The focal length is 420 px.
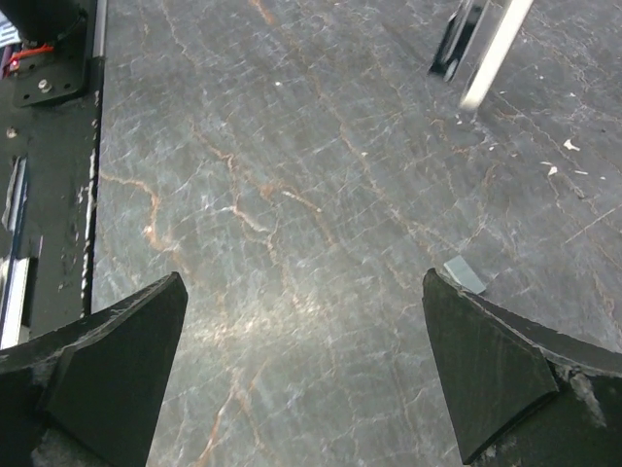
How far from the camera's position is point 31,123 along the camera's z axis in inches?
14.78

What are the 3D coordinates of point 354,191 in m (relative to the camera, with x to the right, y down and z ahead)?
(0.031, -0.030, 0.299)

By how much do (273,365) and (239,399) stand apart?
28 millimetres

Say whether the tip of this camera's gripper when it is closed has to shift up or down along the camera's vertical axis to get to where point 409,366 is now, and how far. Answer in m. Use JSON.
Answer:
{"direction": "down", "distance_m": 0.059}

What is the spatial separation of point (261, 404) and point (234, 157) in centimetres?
18.3

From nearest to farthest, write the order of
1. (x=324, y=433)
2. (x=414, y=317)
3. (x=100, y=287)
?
1. (x=324, y=433)
2. (x=414, y=317)
3. (x=100, y=287)

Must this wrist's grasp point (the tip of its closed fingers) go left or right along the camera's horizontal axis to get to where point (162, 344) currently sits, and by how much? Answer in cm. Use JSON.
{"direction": "left", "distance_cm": 4.1}

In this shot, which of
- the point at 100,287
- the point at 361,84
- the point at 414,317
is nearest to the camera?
the point at 414,317

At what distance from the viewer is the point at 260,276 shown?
0.281 metres

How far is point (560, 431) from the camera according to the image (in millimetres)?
69

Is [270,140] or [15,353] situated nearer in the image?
[15,353]

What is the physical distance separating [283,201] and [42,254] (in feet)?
0.614

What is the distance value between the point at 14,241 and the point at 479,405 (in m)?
0.350

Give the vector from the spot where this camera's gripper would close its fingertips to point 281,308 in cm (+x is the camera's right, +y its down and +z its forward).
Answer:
(-1.6, 3.1, 12.0)

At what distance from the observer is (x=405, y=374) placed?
24.1 centimetres

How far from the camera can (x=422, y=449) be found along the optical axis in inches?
8.81

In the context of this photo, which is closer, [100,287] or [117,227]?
[100,287]

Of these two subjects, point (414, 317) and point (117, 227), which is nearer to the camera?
point (414, 317)

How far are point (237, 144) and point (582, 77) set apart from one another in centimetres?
26.6

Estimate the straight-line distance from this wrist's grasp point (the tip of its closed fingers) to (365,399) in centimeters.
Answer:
12.3

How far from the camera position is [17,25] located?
0.389 m

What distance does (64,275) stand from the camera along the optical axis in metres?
0.303

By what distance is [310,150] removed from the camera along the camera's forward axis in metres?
0.320

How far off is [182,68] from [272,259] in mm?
215

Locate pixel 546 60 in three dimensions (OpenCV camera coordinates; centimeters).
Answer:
(18.3, -13.4, 32.5)

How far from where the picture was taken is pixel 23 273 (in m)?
0.307

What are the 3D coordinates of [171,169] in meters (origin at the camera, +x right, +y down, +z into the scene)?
(-0.111, -0.051, 0.332)
